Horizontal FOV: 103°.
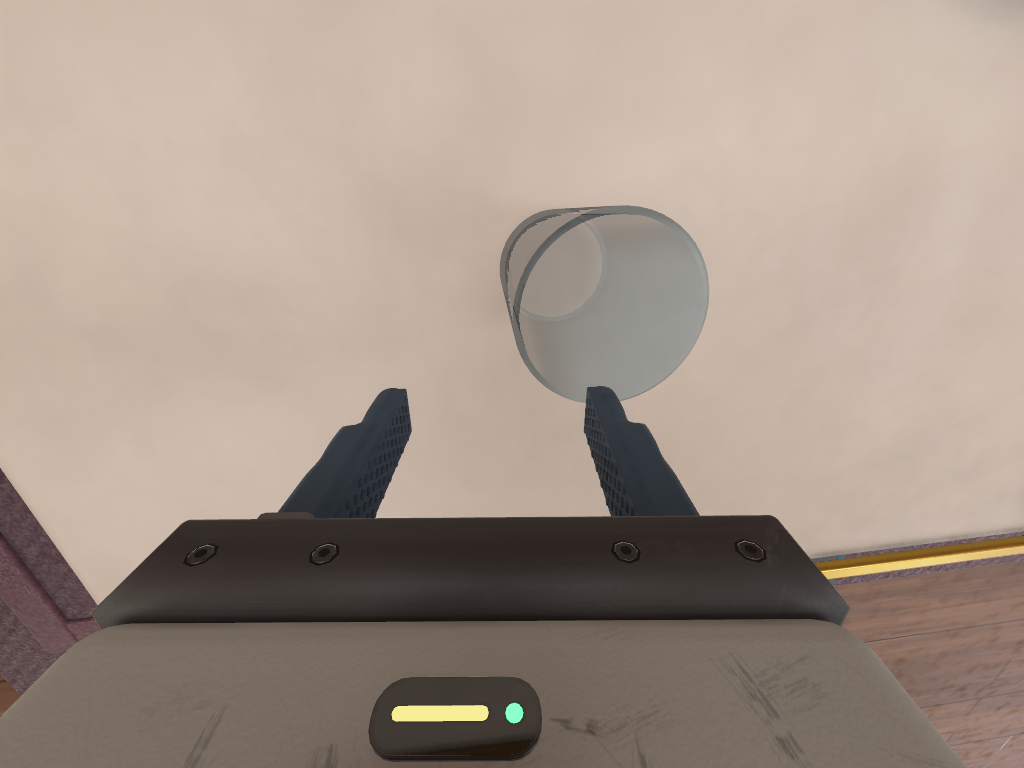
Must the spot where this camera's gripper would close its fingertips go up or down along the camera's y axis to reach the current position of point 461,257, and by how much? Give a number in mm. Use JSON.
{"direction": "up", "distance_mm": 86}

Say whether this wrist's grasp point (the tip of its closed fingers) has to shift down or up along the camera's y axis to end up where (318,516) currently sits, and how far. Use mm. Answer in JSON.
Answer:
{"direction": "down", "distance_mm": 21}

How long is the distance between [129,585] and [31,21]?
0.906 feet

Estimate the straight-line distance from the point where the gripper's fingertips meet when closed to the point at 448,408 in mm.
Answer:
129

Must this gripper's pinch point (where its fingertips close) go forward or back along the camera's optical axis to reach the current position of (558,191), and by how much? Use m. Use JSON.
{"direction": "forward", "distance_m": 0.071}

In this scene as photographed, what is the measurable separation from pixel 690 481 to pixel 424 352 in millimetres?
242

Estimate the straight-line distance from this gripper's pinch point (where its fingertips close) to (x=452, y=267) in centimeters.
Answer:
12.0

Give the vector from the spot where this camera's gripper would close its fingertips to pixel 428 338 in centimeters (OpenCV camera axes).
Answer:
(-4.8, -4.0, 10.0)

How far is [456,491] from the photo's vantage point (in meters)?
0.317

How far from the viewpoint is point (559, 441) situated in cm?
30.8

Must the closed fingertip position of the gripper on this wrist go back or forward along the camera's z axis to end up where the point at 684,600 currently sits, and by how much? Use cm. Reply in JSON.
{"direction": "back", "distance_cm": 10.4}

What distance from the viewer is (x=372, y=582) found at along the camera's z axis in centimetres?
6.3

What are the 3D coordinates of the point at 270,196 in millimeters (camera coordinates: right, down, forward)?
(-131, -102, 220)

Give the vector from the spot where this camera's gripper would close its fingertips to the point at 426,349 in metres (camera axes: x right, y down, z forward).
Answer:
(-0.050, -0.033, 0.103)

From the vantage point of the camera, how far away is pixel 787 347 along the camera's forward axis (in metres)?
0.295

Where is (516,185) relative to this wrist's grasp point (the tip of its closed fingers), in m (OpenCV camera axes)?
(0.008, -0.123, 0.068)

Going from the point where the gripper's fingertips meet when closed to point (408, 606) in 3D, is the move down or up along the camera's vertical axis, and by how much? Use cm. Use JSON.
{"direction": "down", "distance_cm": 2.2}

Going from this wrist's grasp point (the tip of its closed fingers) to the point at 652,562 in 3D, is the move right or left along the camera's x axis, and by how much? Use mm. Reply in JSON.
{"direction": "right", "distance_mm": 29}

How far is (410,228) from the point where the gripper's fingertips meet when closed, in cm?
13.4

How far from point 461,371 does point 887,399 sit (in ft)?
1.114
